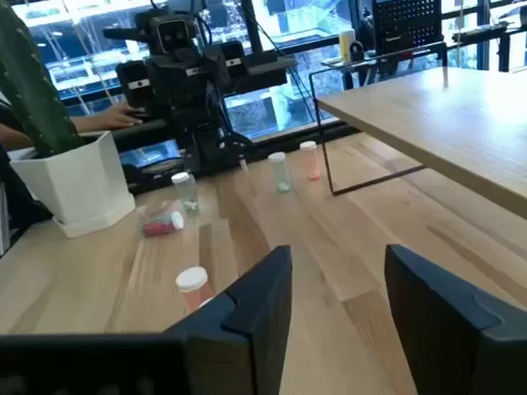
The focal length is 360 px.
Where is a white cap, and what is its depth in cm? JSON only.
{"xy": [191, 279], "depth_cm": 30.4}
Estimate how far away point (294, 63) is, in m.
1.08
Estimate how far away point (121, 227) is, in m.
0.57
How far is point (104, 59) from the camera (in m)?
3.28
